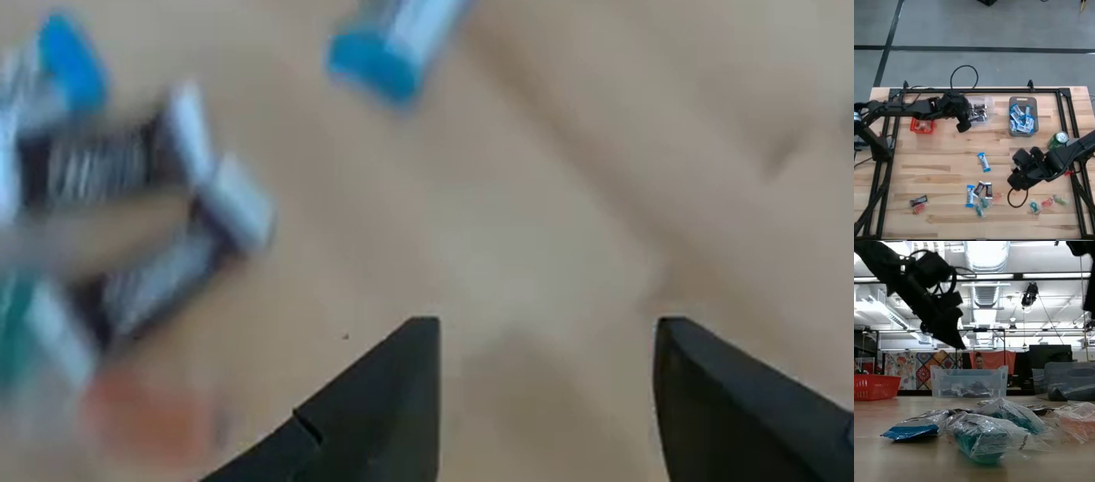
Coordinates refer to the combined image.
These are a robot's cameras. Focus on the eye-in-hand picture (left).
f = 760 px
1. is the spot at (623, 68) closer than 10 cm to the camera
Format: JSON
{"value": false}
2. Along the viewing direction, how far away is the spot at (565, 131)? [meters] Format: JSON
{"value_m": 0.240}
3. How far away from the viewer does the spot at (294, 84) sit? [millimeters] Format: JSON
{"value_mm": 260}
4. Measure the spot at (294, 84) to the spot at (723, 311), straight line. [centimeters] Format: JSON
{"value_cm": 15.7}
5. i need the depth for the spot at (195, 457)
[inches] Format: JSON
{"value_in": 9.5}
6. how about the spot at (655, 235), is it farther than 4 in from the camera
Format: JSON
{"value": true}
